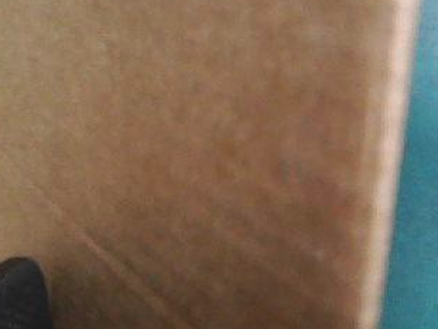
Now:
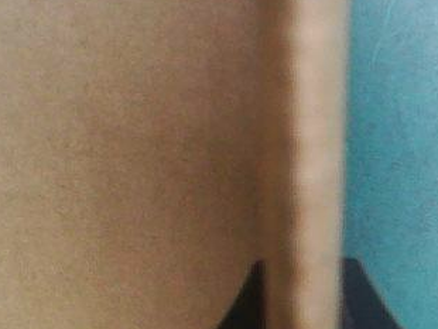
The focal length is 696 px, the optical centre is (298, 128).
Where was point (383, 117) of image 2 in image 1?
hidden
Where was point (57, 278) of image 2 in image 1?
hidden
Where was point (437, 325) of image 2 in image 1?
out of view
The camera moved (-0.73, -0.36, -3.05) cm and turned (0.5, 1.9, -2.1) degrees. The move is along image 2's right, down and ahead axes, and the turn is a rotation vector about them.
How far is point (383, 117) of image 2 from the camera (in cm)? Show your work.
In image 1: hidden, so can't triangulate
Depth ~ 20.8 cm
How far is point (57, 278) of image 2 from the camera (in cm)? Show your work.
In image 1: hidden, so can't triangulate
Depth ~ 19.2 cm
